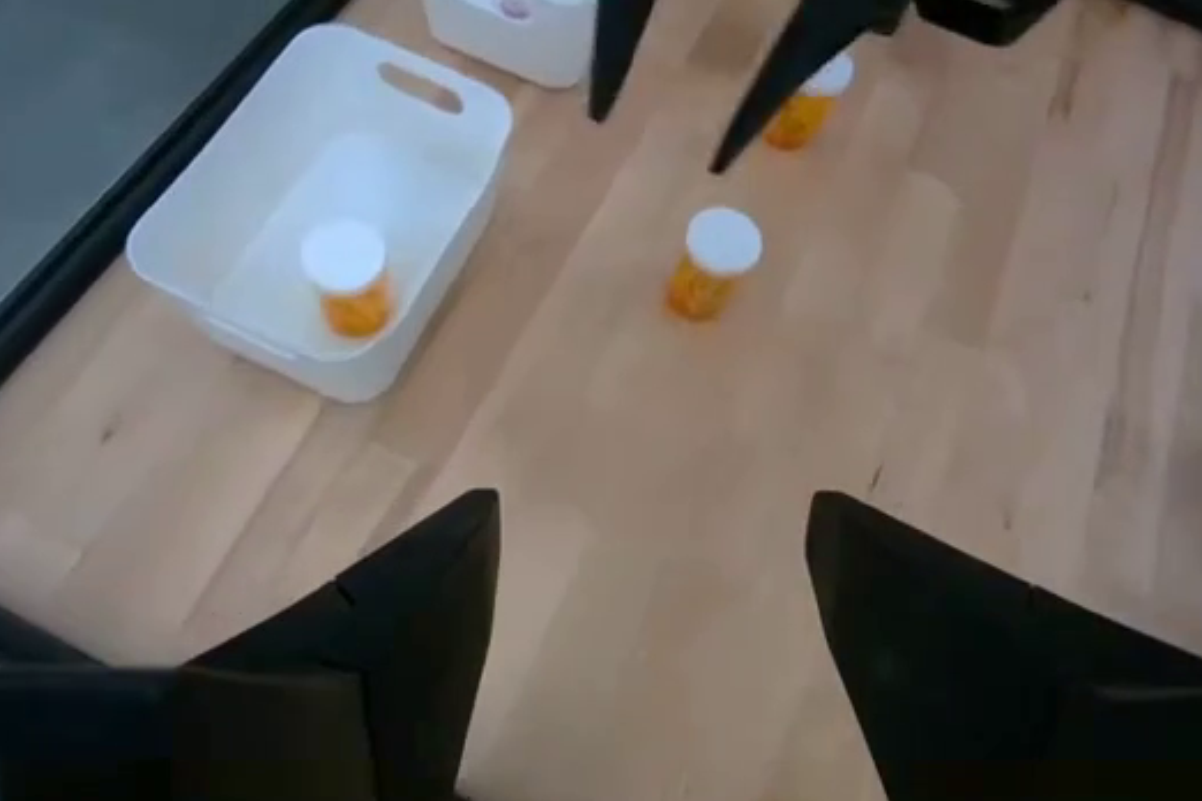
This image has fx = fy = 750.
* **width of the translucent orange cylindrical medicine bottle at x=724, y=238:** 36 mm.
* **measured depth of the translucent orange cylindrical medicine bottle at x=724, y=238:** 438 mm.
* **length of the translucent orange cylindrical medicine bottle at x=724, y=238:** 71 mm.
